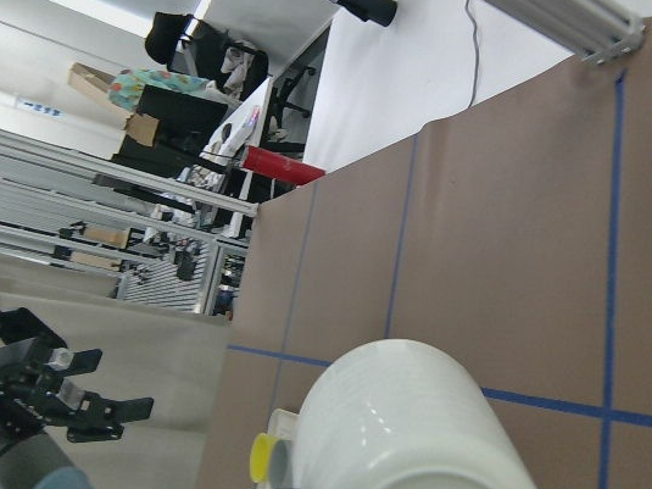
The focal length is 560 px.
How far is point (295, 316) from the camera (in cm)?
119.2
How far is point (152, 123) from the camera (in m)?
2.261
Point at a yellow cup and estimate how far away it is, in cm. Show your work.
Position in the image: (262, 448)
Edges: (253, 480), (267, 435)
Span in the image = √((267 - 253)² + (480 - 435)²) = 47 px
Real span ≈ 7.6 cm
Distance from the camera = focal length × real span / span in the image = 560 × 7.6 / 47 = 90.6 cm
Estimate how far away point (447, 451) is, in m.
0.132
